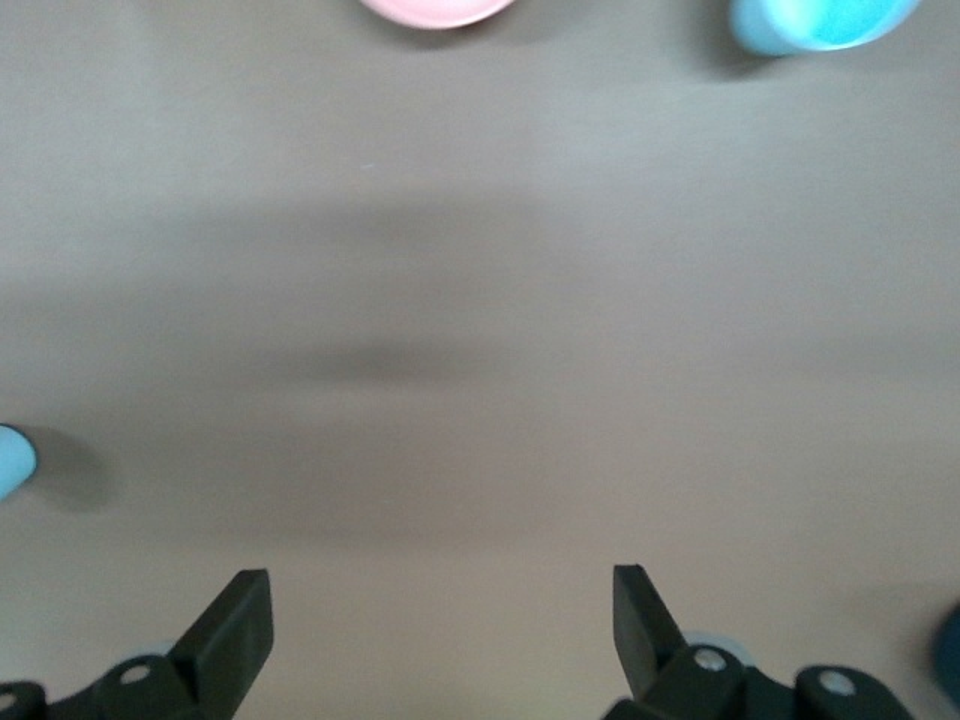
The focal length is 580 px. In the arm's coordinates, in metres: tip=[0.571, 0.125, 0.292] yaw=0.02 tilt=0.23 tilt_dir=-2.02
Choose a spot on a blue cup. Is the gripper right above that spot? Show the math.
Blue cup: at (768, 26)
Where the gripper would land: (506, 316)
Offset right in the image: about 0.153 m
Offset up in the image: about 0.185 m
Image right, in the arm's axes = (cos(yaw), sin(yaw)) = (cos(0.02), sin(0.02)) = (1.000, 0.020)
Image up, in the arm's axes = (-sin(yaw), cos(yaw)) = (-0.020, 1.000)
Move = offset right * image right + offset up * image up = 0.153 * (1.000, 0.020) + 0.185 * (-0.020, 1.000) = (0.149, 0.188) m
Target = tip + move = (0.571, 0.125) + (0.149, 0.188) = (0.720, 0.313) m
Length of the move = sqrt(0.149^2 + 0.188^2) = 0.240 m
Lined up (within 0.02 m)? 0.240 >= 0.02, so no
